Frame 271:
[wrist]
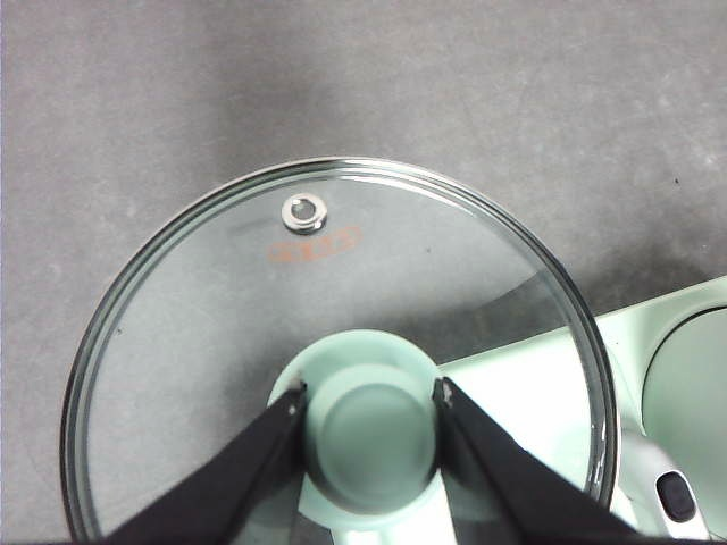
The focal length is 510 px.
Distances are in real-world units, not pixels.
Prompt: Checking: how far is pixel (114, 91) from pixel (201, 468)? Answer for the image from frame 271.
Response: 15.6 in.

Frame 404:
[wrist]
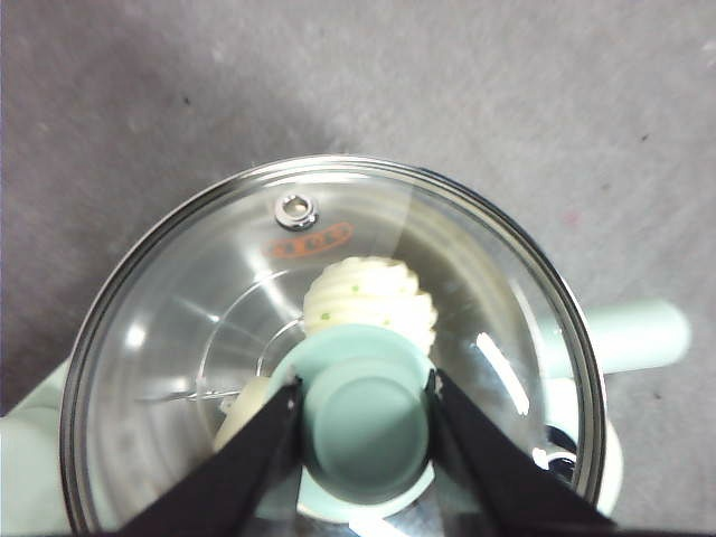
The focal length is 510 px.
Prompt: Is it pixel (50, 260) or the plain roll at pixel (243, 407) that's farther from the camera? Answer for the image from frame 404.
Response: Pixel (50, 260).

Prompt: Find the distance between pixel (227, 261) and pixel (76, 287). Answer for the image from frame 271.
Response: 4.1 in.

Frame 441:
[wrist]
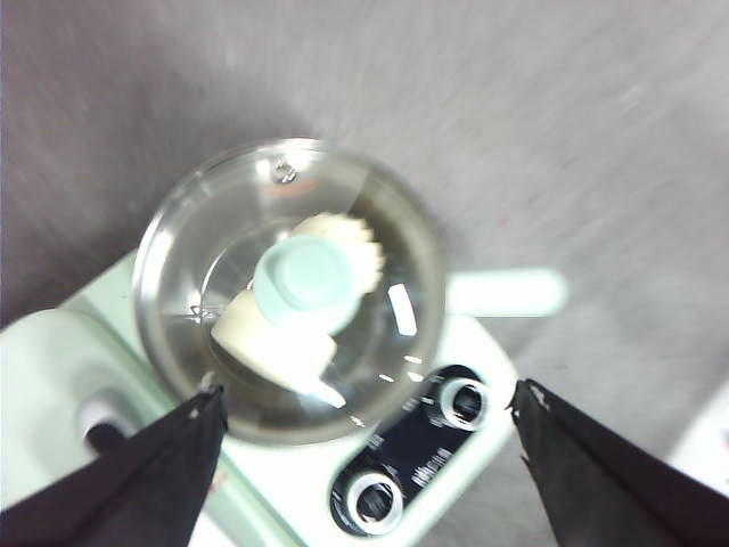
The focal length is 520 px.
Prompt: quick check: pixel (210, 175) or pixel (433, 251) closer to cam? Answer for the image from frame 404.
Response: Pixel (433, 251).

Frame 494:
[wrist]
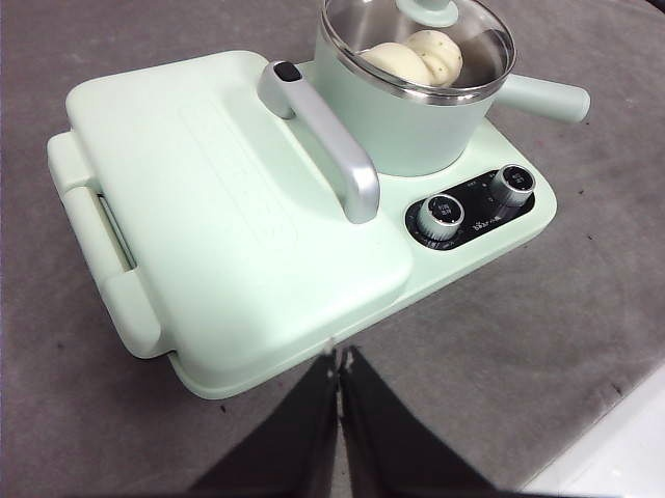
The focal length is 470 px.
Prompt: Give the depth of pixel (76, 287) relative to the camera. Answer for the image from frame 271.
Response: 14.4 in.

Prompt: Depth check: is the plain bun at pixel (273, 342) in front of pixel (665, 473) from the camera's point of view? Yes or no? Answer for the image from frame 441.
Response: No.

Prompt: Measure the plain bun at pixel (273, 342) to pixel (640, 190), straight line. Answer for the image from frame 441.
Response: 15.2 in.

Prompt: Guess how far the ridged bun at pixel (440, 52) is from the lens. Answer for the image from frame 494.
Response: 14.8 in.

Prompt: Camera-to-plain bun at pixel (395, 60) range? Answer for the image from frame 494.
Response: 14.4 in.

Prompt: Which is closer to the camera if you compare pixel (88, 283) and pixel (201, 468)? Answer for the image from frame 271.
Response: Pixel (201, 468).

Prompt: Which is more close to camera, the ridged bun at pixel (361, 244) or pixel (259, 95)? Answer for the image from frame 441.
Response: The ridged bun at pixel (361, 244).

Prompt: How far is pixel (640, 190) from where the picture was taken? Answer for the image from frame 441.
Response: 19.0 in.

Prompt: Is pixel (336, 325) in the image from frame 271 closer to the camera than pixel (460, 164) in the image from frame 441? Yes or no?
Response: Yes.

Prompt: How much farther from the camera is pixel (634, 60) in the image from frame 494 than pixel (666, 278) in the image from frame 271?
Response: 10.9 in.

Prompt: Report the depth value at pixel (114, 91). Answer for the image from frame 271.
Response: 15.7 in.

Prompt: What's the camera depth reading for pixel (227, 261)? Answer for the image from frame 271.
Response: 15.0 in.

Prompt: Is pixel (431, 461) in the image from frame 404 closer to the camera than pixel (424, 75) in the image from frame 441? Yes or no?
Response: Yes.

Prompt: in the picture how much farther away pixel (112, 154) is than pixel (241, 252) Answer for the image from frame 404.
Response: 5.0 in.

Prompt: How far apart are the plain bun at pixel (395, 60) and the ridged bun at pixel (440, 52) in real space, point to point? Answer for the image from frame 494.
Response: 1.5 in.

